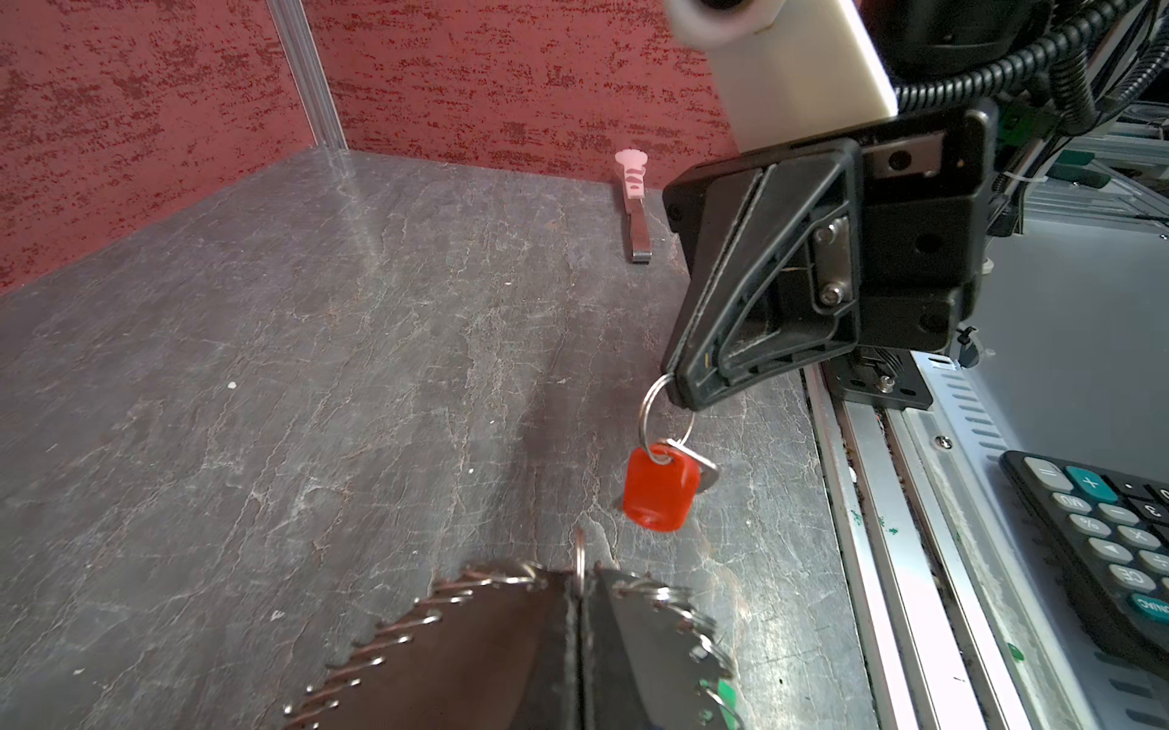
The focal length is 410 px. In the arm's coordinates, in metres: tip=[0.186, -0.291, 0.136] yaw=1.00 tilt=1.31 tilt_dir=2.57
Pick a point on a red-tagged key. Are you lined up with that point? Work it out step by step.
Red-tagged key: pixel (659, 485)
Going straight down, the gripper lands at: (574, 723)
Gap right in the picture ≈ 0.025 m
Gap up in the picture ≈ 0.030 m
Picture right, in the arm's axes = (cos(yaw), sin(yaw)) = (cos(1.00), sin(1.00)) = (0.540, 0.841)
Picture up, in the arm's axes = (-sin(yaw), cos(yaw)) = (-0.841, 0.540)
Move = gap right * picture right + gap up * picture up = 0.025 * (0.540, 0.841) + 0.030 * (-0.841, 0.540) = (-0.012, 0.037) m
New position = tip + move = (0.186, -0.291) + (-0.012, 0.037) = (0.174, -0.254) m
Length of the move = sqrt((-0.012)^2 + 0.037^2) = 0.039 m
Lined up (within 0.02 m)? 0.039 >= 0.02, so no
